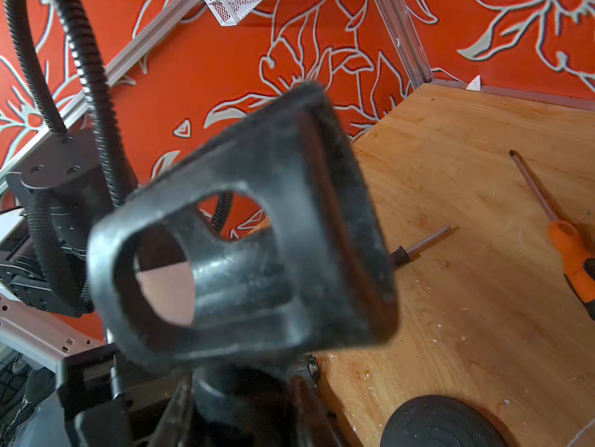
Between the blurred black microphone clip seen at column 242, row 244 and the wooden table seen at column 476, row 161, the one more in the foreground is the blurred black microphone clip.
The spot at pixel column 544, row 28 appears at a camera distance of 0.521m.
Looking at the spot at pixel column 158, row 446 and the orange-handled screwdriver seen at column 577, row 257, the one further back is the orange-handled screwdriver seen at column 577, row 257.
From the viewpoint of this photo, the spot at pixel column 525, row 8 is 0.521m away.
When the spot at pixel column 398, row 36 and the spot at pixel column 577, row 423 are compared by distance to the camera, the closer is the spot at pixel column 577, row 423.
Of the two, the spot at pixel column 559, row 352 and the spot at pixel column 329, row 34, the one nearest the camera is the spot at pixel column 559, row 352.
